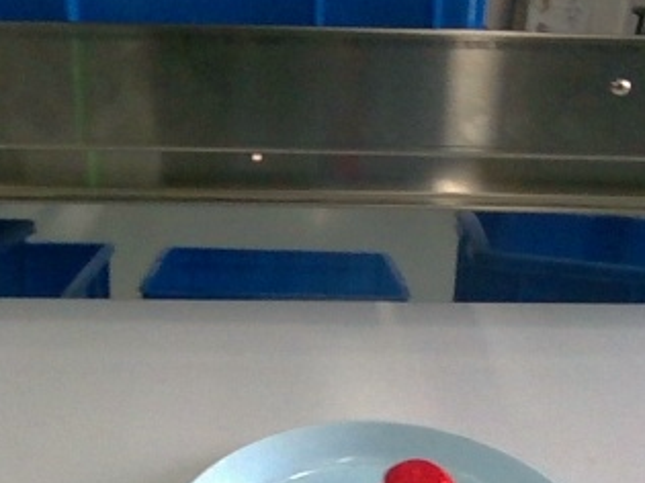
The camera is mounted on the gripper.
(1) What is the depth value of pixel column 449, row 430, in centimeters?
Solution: roughly 37.9 centimeters
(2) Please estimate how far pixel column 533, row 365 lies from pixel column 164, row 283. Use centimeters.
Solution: roughly 86.2 centimeters
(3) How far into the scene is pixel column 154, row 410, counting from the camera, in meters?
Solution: roughly 0.428 meters
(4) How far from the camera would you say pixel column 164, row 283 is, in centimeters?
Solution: roughly 126.3 centimeters
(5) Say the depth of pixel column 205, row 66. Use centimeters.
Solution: roughly 44.9 centimeters
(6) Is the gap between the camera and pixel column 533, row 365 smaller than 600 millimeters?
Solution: yep
